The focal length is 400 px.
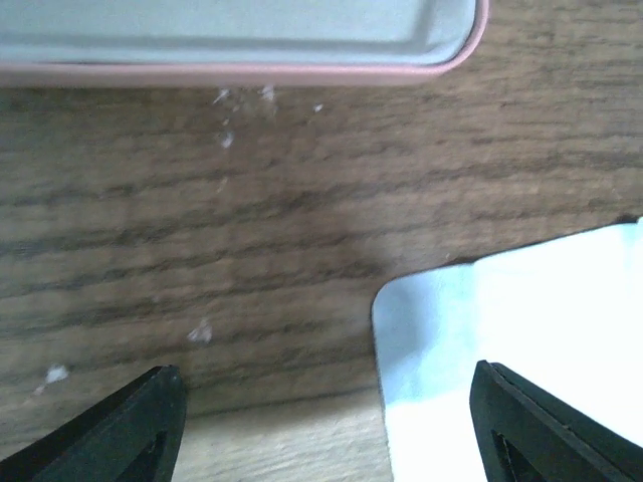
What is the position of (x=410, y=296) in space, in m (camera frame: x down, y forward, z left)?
(0.014, 0.109, -0.024)

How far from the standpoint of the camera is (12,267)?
0.09m

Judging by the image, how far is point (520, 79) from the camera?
0.11m

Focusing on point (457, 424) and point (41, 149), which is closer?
point (41, 149)

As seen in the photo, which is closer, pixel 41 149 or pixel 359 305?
pixel 41 149

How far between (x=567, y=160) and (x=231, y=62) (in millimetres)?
98

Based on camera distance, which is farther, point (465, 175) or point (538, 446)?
point (465, 175)

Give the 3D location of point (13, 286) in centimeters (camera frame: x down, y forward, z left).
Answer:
(0.9, 8.7, 7.0)

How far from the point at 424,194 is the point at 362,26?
0.04 m

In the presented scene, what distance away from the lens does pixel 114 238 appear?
0.09 metres

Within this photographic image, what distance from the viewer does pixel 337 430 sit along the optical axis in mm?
110

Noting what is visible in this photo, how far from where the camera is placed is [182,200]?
0.303 feet

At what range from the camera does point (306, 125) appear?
0.10 meters

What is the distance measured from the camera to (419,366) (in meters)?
0.11

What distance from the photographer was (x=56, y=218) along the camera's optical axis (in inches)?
3.42

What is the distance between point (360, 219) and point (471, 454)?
8.3cm

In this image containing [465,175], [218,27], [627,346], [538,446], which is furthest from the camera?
[627,346]

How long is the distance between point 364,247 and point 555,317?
2.66 inches

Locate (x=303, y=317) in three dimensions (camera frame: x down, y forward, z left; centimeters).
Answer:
(1.9, 10.3, 0.6)

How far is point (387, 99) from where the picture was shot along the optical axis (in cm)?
10.1

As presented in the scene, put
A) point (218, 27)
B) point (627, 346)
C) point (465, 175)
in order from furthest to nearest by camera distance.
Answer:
point (627, 346) > point (465, 175) > point (218, 27)

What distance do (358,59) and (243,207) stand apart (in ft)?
0.14

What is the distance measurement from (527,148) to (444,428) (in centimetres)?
8.6

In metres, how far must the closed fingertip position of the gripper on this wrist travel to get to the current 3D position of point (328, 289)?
0.02

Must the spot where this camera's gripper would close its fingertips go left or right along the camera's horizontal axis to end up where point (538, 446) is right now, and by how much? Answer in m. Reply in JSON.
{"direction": "right", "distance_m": 0.036}

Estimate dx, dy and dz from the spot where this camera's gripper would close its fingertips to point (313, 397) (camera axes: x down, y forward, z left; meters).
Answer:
(0.007, 0.012, 0.004)

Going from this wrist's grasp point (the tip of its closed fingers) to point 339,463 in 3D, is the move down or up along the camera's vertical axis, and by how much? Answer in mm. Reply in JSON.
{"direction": "down", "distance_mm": 28}
